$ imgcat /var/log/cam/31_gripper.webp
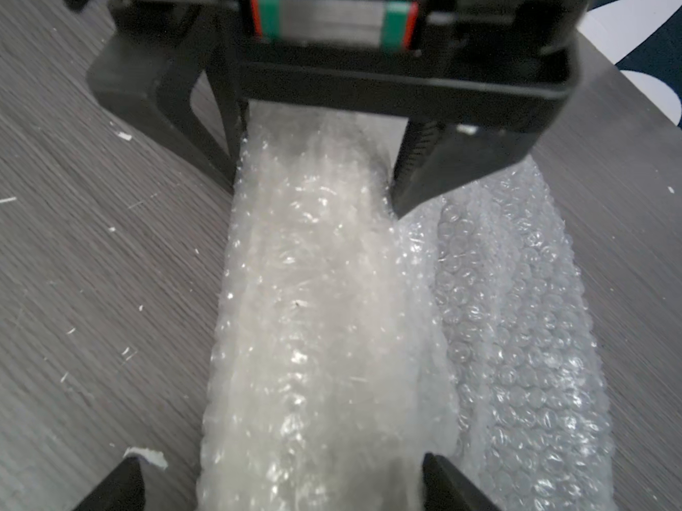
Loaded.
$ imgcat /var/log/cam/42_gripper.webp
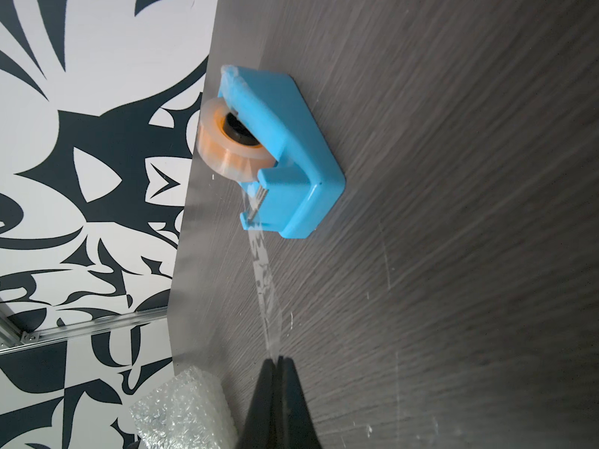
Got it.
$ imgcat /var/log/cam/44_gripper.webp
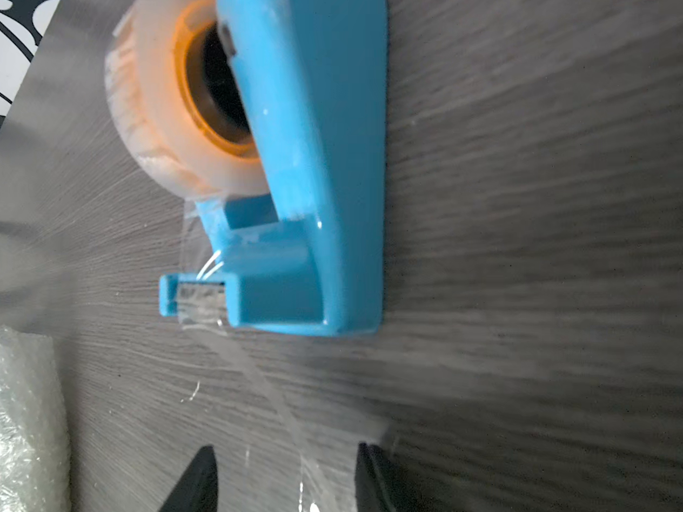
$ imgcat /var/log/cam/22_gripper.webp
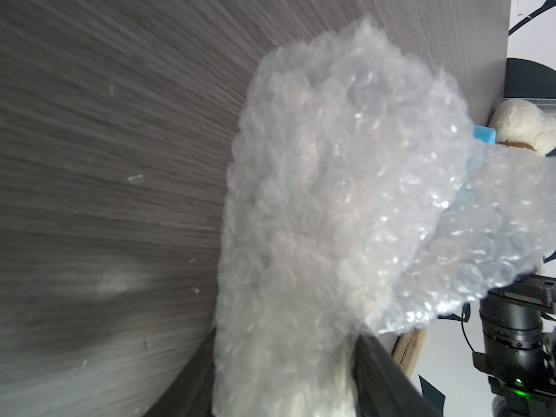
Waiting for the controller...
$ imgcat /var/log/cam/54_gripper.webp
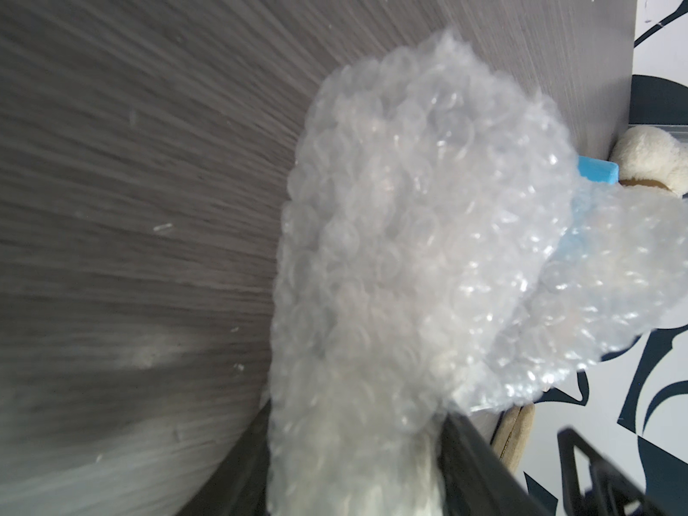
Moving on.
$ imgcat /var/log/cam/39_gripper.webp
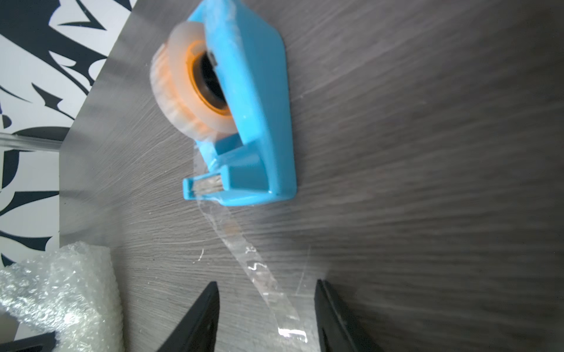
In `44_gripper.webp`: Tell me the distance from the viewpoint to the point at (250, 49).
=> 77 millimeters
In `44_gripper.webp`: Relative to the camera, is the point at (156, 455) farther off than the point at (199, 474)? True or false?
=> True
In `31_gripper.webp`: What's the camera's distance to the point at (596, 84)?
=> 376 millimeters
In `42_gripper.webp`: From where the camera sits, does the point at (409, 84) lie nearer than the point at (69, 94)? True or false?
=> True
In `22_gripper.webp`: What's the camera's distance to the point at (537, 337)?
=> 257 millimeters
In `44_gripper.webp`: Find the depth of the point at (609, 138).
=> 72 millimeters
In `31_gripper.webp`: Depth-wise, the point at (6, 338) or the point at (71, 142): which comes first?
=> The point at (6, 338)
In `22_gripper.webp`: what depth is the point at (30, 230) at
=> 61 millimeters
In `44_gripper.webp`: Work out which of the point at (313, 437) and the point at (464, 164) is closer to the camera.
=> The point at (464, 164)
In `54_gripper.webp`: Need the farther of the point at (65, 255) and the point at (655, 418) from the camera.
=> The point at (655, 418)
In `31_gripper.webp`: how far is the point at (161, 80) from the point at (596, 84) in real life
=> 422 millimeters
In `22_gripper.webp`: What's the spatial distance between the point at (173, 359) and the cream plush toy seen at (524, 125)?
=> 564 millimeters
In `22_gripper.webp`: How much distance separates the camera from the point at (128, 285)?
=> 82 millimeters
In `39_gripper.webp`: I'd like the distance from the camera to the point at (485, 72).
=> 67 millimeters
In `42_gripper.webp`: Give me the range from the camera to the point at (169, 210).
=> 538 millimeters
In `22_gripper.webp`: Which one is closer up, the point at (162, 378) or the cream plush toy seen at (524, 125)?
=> The point at (162, 378)
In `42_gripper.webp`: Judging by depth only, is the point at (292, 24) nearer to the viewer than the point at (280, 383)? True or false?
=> False
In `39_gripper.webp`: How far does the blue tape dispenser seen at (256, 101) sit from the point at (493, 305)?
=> 110 millimeters
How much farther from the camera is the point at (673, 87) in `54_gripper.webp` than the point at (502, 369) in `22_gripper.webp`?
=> 118 millimeters
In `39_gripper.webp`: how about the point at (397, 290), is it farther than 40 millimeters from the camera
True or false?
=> True
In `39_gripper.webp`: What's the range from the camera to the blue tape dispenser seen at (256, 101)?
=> 93 millimeters
